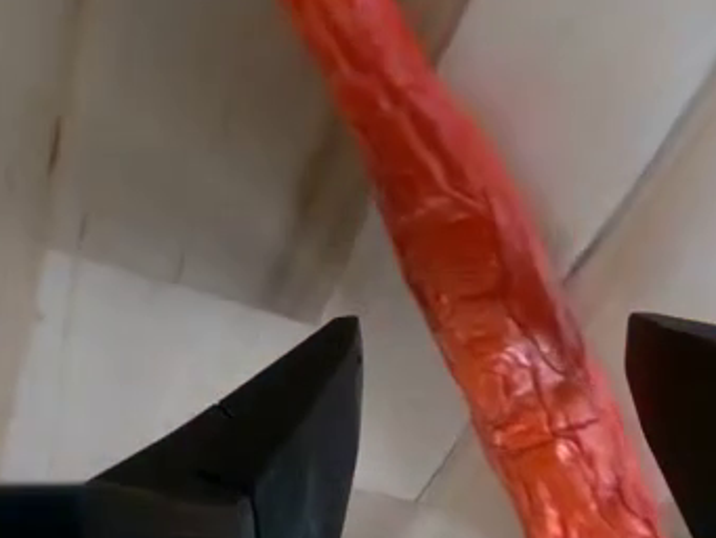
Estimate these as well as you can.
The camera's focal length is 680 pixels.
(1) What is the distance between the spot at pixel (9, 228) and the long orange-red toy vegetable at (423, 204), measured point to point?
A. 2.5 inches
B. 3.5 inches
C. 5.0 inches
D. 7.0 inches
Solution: A
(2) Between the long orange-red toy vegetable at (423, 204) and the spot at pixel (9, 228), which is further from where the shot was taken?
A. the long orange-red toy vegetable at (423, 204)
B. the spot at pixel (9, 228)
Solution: B
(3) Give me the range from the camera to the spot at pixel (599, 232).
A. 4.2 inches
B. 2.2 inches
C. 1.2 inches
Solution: A
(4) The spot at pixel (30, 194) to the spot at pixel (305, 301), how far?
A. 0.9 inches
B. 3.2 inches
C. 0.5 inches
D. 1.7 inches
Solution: D
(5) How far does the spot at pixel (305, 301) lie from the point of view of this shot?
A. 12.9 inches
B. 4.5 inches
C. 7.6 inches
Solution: B
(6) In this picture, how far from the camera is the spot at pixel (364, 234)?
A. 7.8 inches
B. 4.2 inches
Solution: B
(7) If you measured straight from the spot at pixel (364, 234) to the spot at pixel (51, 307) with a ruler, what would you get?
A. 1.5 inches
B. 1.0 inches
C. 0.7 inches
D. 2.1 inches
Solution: D
